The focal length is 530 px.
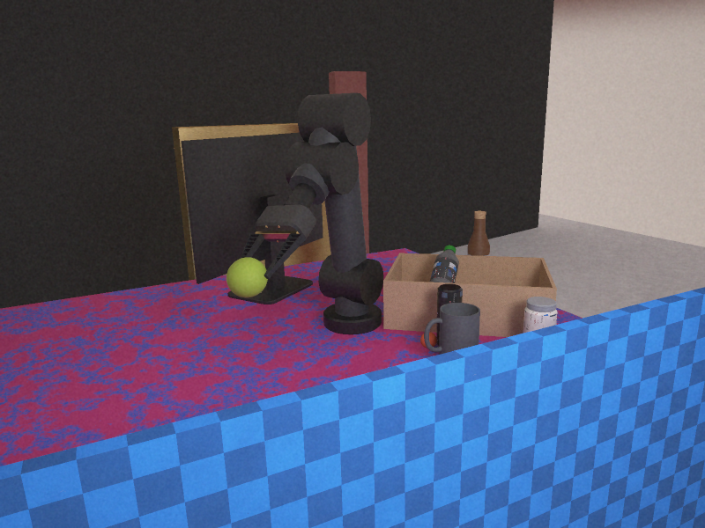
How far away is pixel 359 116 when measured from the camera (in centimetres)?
110.7

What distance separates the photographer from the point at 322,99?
1.097m

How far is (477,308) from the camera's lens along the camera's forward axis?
108.6 cm

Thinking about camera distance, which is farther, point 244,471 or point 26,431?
point 26,431

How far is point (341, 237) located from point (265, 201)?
0.366 meters

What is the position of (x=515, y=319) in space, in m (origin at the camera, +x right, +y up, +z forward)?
(0.365, -0.123, 1.189)

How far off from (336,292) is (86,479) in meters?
0.823

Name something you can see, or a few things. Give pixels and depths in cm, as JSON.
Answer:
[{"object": "mug", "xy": [456, 327], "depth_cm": 105.1}, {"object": "monitor", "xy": [235, 204], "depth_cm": 139.5}, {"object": "bottle", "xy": [445, 267], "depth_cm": 130.7}]

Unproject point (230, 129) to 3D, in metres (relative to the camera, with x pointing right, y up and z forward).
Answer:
(-0.621, 0.684, 2.710)

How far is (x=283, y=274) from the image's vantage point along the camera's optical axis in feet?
5.133

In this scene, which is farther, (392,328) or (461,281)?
(461,281)

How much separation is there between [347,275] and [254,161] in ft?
1.483

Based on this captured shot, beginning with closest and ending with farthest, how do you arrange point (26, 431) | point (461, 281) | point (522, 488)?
point (522, 488), point (26, 431), point (461, 281)

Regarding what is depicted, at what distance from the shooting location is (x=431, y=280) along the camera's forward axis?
1301mm

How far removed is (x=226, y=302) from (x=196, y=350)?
315mm

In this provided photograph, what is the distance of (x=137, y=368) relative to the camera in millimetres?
1100

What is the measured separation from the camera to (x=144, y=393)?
3.271ft

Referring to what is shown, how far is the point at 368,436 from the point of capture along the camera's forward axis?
0.577 metres
